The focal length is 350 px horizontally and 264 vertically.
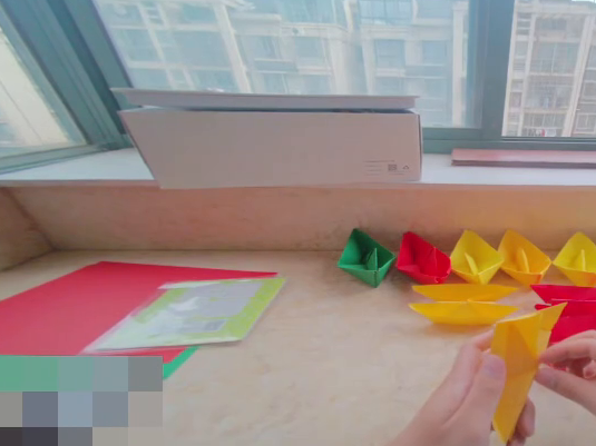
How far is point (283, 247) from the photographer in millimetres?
706

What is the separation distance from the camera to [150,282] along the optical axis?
644 mm

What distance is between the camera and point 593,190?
0.440 meters

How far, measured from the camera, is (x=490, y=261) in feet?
1.570

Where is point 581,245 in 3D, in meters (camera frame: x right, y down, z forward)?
(0.425, 0.045, 0.446)

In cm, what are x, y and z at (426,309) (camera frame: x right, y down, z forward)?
(14.2, 13.9, 40.8)

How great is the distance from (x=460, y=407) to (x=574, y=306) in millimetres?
269

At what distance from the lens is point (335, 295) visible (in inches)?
20.20

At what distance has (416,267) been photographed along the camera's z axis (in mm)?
520

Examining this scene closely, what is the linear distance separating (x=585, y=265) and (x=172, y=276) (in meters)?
0.619

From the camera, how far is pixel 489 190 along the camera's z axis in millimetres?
503

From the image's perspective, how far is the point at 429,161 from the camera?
2.057ft

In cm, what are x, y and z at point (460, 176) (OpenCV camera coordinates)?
(24.2, -10.4, 53.2)

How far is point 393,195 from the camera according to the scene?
564 mm
